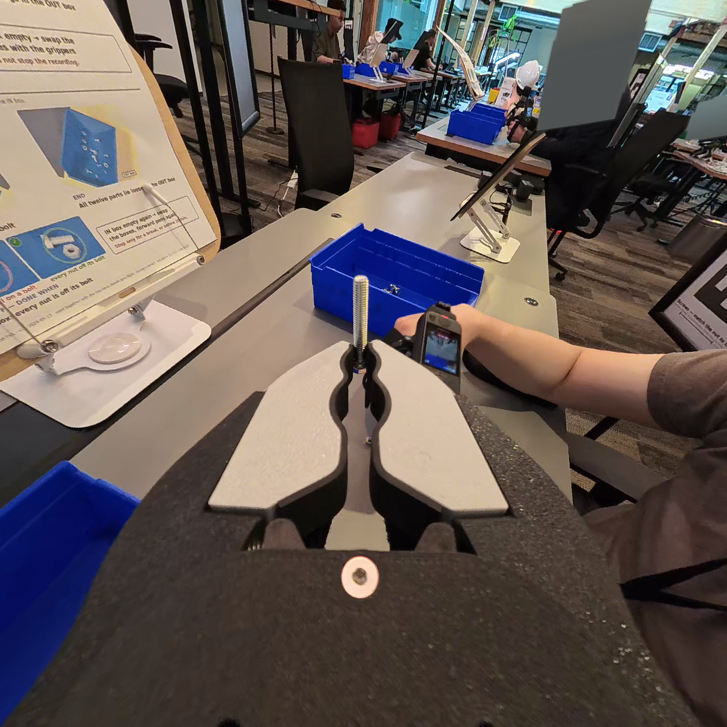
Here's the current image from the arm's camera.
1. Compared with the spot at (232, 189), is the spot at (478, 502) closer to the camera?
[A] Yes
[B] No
[A]
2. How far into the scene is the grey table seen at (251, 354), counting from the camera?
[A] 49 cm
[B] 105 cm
[A]
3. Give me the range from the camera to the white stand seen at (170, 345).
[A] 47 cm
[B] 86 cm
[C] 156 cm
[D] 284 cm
[A]
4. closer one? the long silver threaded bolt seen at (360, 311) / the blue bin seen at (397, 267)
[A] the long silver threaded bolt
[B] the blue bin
[A]
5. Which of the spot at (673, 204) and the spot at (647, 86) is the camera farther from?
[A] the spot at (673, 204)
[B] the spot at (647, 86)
[A]
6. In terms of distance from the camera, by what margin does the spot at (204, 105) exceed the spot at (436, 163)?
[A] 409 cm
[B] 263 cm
[B]
